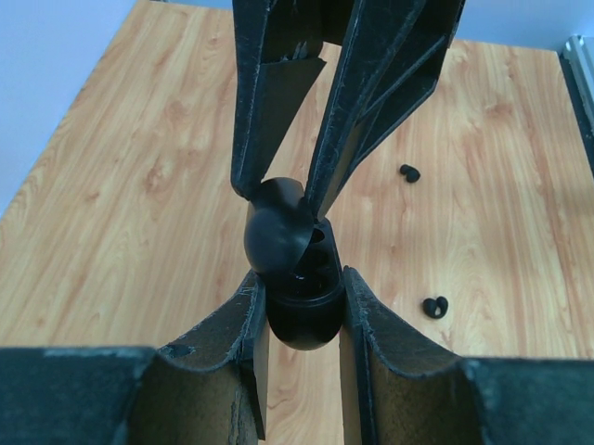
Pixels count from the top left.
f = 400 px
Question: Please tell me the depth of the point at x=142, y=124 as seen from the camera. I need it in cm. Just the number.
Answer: 53.8

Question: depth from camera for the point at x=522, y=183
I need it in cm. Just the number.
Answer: 50.2

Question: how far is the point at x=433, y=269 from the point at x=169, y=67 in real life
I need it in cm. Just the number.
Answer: 46.8

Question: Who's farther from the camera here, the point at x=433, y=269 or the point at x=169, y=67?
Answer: point at x=169, y=67

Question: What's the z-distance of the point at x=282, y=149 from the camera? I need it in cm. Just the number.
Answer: 52.0

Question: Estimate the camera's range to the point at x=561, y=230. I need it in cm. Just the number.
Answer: 46.6

